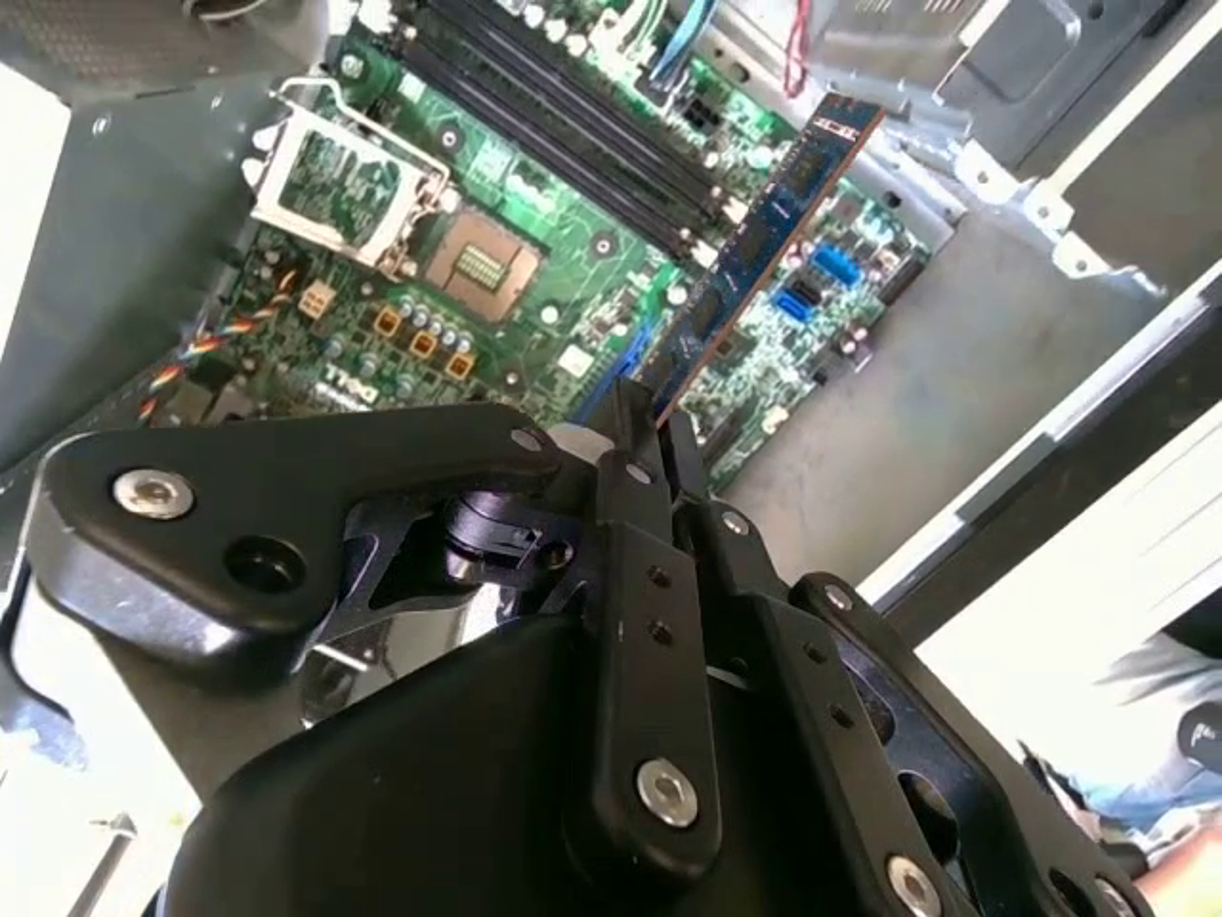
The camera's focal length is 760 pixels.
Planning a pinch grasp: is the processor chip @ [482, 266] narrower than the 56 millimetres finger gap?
Yes.
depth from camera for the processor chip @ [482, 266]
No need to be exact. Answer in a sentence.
The range from the camera to the processor chip @ [482, 266] is 33 centimetres.
